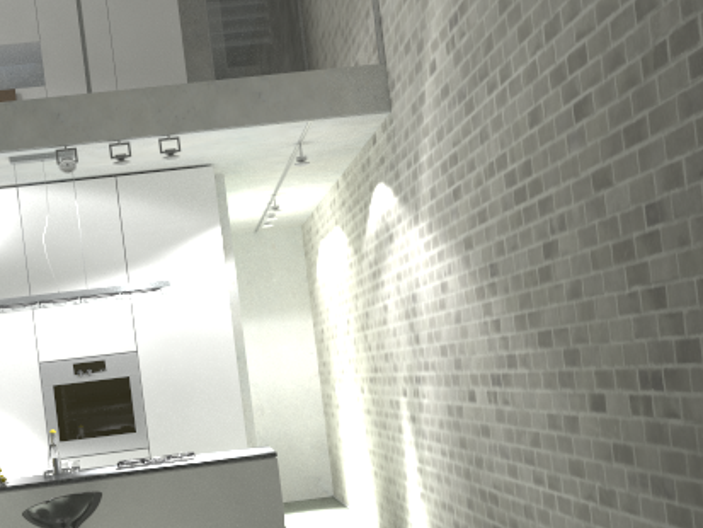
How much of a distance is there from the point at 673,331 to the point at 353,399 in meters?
9.04

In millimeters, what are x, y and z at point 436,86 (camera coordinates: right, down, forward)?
(446, -928, 8043)

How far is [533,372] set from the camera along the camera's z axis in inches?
257

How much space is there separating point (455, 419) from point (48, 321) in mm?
3553

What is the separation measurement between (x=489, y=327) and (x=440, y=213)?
3.79 ft

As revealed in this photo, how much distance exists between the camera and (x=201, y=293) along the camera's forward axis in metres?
10.9

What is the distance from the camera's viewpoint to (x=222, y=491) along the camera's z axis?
8912mm

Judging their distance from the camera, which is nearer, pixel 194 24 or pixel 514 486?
pixel 514 486

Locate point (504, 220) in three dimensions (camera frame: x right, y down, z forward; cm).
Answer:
(68, -19, 679)

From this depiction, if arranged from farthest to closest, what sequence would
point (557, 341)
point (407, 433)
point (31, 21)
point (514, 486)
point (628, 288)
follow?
point (31, 21)
point (407, 433)
point (514, 486)
point (557, 341)
point (628, 288)

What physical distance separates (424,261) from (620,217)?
13.0 ft

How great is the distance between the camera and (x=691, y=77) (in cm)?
429

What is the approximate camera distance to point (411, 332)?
982 centimetres

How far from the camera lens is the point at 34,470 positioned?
10656 mm

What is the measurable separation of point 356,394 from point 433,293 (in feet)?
15.0

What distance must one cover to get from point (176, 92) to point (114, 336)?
2.14 m

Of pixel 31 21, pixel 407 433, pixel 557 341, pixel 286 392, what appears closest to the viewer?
pixel 557 341

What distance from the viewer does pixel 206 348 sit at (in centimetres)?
1086

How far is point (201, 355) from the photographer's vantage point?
10.8m

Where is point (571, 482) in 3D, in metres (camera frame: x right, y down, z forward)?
(0.89, 0.89, 6.09)

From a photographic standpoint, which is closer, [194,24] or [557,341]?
[557,341]

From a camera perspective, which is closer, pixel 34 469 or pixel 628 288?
pixel 628 288

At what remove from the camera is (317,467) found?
1656cm
